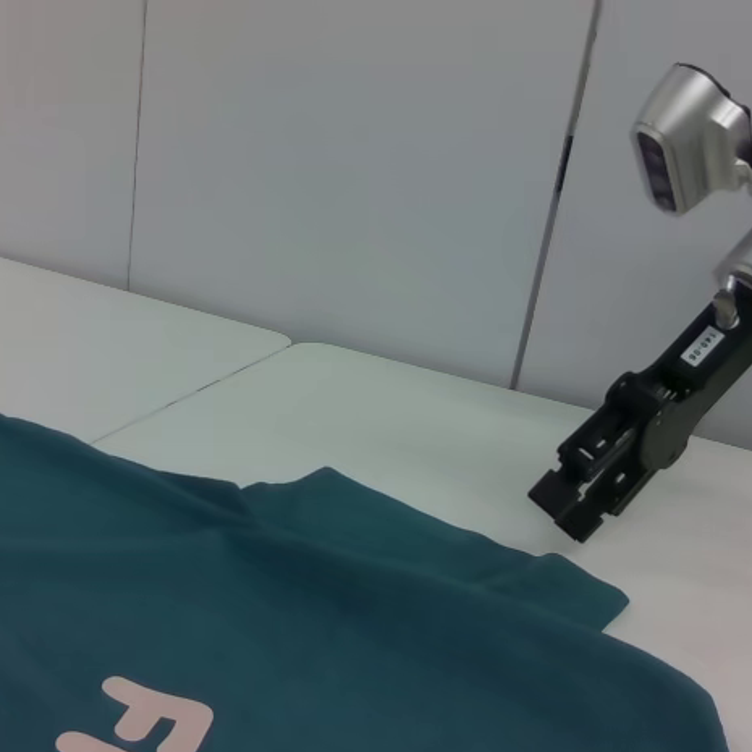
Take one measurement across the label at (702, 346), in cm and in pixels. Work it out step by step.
True size ~ 2.3 cm
Opposite edges: (687, 363), (717, 331)
Apparent size = sqrt((717 - 687)**2 + (363 - 331)**2) = 44 px
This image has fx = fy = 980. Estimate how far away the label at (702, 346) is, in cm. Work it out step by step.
Depth = focal length * true size / apparent size = 980 * 2.3 / 44 = 51.2 cm
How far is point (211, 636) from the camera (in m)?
0.431
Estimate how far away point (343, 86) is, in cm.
82.1
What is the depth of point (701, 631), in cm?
49.5
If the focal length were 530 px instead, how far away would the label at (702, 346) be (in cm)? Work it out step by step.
Depth = focal length * true size / apparent size = 530 * 2.3 / 44 = 27.7 cm
